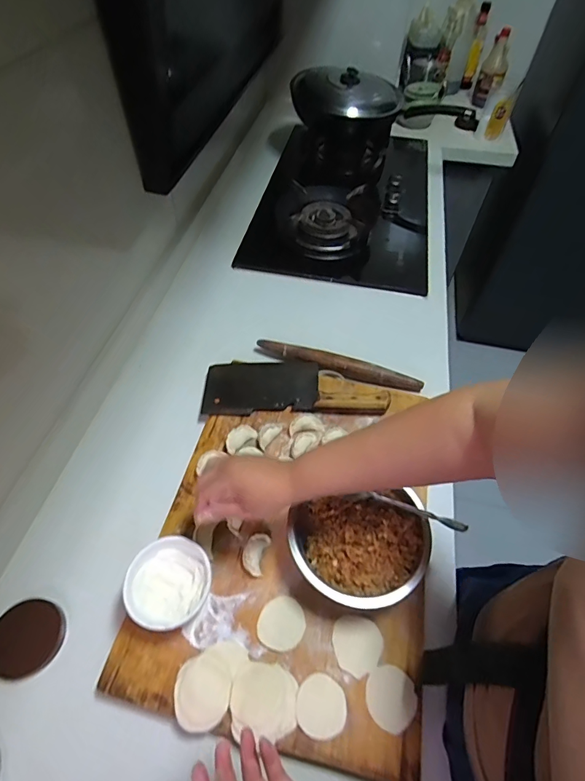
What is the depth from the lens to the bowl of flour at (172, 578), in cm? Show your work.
Edges: (168, 535), (167, 631)
Physical span across the view ≈ 11.5 cm
Span in the image = sqrt((168 - 167)^2 + (631 - 535)^2) = 96 px
Focal length ≈ 410 px
Depth = focal length * physical span / span in the image = 410 * 11.5 / 96 = 49.1 cm
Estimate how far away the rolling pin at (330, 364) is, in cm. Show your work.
Edges: (256, 344), (423, 387)
Physical span across the view ≈ 31.3 cm
Span in the image = sqrt((423 - 256)^2 + (387 - 344)^2) = 172 px
Depth = focal length * physical span / span in the image = 410 * 31.3 / 172 = 74.6 cm
